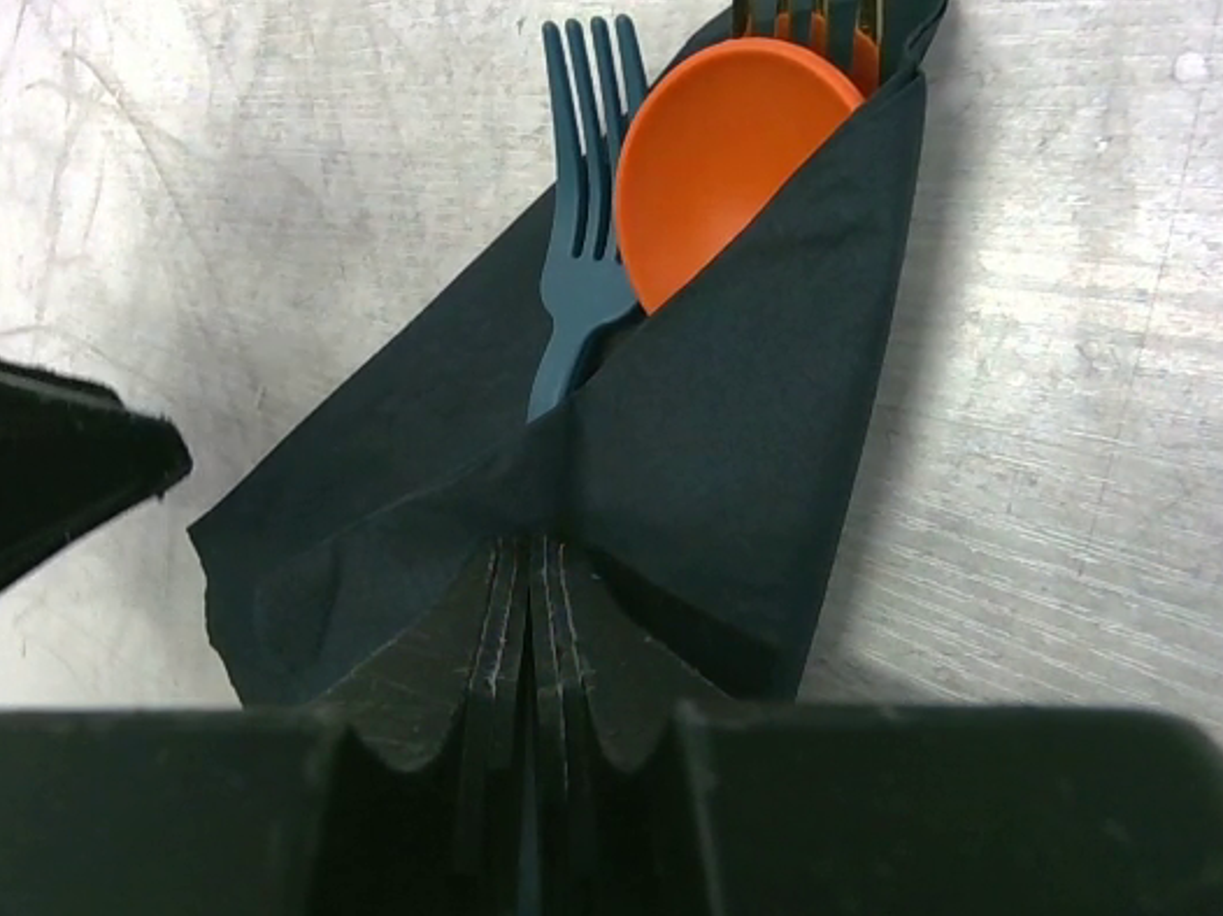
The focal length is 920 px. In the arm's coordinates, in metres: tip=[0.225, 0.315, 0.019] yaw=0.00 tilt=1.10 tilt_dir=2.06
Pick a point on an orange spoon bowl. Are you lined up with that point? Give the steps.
Orange spoon bowl: at (747, 110)
Going straight down, the gripper lands at: (570, 544)
Error right in the image: about 0.043 m
Error up in the image: about 0.061 m
Image right, in the arm's axes = (cos(yaw), sin(yaw)) = (cos(0.00), sin(0.00)) = (1.000, 0.000)
Image up, in the arm's axes = (-sin(yaw), cos(yaw)) = (0.000, 1.000)
Move = error right * image right + error up * image up = 0.043 * (1.000, 0.000) + 0.061 * (0.000, 1.000) = (0.043, 0.061) m
New position = tip + move = (0.225, 0.315) + (0.043, 0.061) = (0.268, 0.376) m
Distance to move = sqrt(0.043^2 + 0.061^2) = 0.075 m
Lined up (within 0.02 m)? 0.075 >= 0.02, so no
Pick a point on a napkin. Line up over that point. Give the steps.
Napkin: at (694, 466)
Going straight down, the gripper lands at: (570, 544)
Error right in the image: about 0.031 m
Error up in the image: about 0.014 m
Image right, in the arm's axes = (cos(yaw), sin(yaw)) = (cos(0.00), sin(0.00)) = (1.000, 0.000)
Image up, in the arm's axes = (-sin(yaw), cos(yaw)) = (0.000, 1.000)
Move = error right * image right + error up * image up = 0.031 * (1.000, 0.000) + 0.014 * (0.000, 1.000) = (0.031, 0.014) m
New position = tip + move = (0.225, 0.315) + (0.031, 0.014) = (0.256, 0.329) m
Distance to move = sqrt(0.031^2 + 0.014^2) = 0.034 m
Lined up already (within 0.02 m)? 0.034 >= 0.02, so no
